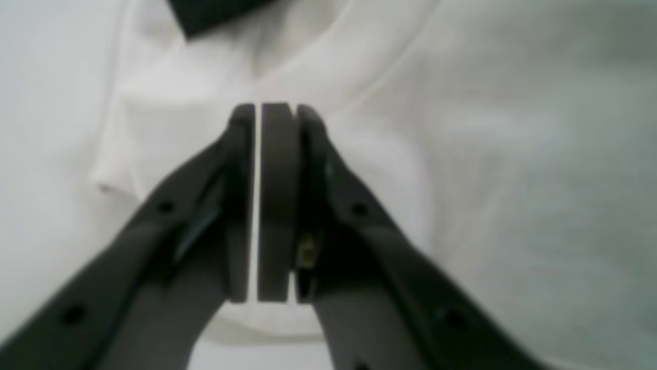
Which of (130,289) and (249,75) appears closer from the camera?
(130,289)

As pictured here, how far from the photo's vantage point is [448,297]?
7.0 centimetres

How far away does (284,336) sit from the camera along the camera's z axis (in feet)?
0.538

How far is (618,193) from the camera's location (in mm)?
160

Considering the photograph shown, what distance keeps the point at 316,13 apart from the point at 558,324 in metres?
0.139

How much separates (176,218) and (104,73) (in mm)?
124

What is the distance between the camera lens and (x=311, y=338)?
0.538ft

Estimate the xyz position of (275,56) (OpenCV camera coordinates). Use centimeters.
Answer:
(-2.1, -5.0, 17.6)

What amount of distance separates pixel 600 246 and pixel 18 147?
0.214m

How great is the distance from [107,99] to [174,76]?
0.030m

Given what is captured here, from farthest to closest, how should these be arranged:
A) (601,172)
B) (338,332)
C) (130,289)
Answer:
(601,172)
(338,332)
(130,289)

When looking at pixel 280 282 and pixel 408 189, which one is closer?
pixel 280 282

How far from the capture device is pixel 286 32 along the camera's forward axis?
0.178 metres

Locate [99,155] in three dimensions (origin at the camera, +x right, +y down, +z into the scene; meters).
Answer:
(-0.091, -0.012, 0.172)

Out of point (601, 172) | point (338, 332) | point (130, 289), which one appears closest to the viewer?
point (130, 289)

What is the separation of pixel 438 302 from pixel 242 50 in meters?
0.138

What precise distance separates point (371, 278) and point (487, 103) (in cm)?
11.0

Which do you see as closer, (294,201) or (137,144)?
(294,201)

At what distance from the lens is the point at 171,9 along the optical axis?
170 millimetres

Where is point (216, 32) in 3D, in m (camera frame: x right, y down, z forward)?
(-0.045, -0.061, 0.177)

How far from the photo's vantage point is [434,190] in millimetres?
167

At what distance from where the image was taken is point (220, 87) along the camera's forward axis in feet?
0.565

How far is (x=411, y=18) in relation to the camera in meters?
0.173
